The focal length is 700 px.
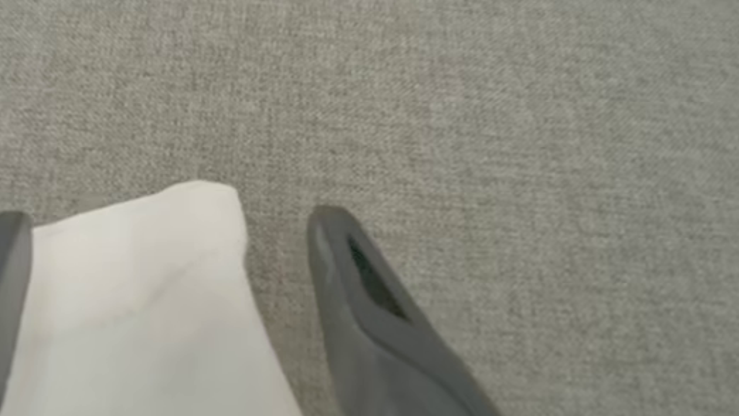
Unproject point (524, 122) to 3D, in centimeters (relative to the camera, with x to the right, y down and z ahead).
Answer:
(2.5, -1.4, 12.6)

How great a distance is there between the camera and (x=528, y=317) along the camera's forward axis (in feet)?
0.36

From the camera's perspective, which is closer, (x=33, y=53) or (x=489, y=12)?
(x=33, y=53)

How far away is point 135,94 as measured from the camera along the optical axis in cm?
11.5

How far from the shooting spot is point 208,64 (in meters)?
0.12

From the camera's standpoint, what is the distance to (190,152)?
112 millimetres

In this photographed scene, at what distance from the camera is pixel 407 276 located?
10.9cm

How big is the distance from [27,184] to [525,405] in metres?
0.08

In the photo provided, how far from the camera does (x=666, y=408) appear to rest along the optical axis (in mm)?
108

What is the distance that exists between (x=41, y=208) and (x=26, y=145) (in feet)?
0.04

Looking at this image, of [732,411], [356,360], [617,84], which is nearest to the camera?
[356,360]

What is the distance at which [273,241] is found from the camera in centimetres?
11.1

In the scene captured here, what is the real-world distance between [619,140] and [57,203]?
9.3cm

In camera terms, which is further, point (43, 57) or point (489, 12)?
point (489, 12)

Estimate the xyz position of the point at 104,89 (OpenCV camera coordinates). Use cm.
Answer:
(-4.5, -2.1, 11.4)

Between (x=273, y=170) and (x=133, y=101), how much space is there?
0.03 metres

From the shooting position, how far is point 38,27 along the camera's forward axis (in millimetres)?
118

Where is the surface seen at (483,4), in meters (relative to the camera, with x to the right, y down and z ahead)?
(0.020, -0.038, 0.138)

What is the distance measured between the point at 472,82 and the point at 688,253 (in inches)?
1.68

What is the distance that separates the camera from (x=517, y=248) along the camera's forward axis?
0.377 ft

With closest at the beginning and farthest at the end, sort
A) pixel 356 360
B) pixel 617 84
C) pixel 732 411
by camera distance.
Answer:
pixel 356 360 → pixel 732 411 → pixel 617 84

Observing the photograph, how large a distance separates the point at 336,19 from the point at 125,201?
5.2cm
